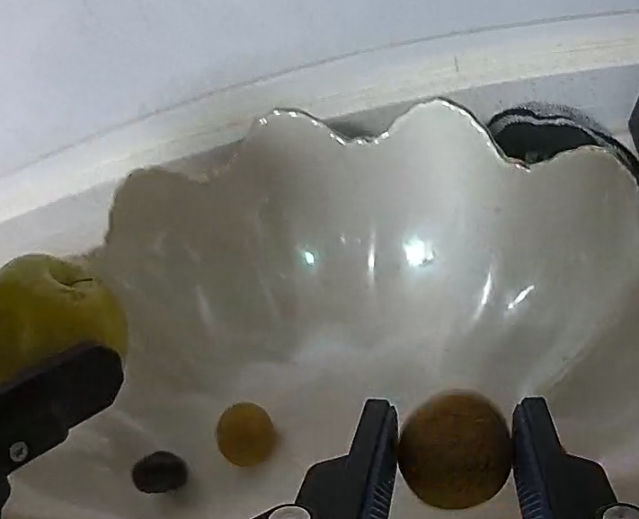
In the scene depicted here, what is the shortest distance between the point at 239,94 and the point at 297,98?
29 millimetres

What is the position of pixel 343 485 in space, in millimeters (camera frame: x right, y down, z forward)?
(3, 37, 87)

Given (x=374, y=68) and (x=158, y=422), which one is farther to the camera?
(x=374, y=68)

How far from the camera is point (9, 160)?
284mm

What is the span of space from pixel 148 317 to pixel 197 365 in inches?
1.11

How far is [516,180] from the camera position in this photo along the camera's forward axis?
17.3 centimetres

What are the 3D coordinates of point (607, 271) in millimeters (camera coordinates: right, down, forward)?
(87, 4, 153)

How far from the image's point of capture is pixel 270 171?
0.213m

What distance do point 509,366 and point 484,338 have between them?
0.044ft

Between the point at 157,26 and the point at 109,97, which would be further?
the point at 109,97

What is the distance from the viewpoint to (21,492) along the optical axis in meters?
0.185

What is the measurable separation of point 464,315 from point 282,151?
92 millimetres

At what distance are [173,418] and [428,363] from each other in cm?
10.7

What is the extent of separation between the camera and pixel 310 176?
0.209m

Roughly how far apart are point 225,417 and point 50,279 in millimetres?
84

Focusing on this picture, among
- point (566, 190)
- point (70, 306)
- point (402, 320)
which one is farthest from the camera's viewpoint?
point (402, 320)

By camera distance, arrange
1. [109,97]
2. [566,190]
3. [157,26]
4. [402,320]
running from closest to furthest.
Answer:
[566,190]
[402,320]
[157,26]
[109,97]

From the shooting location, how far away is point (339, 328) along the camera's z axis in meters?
0.212

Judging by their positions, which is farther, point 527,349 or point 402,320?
point 402,320

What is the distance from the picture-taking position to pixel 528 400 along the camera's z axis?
105 mm

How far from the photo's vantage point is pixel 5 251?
0.316 meters

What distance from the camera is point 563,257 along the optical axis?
6.43 inches

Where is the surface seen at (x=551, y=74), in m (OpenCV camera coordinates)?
(0.100, -0.084, 0.223)
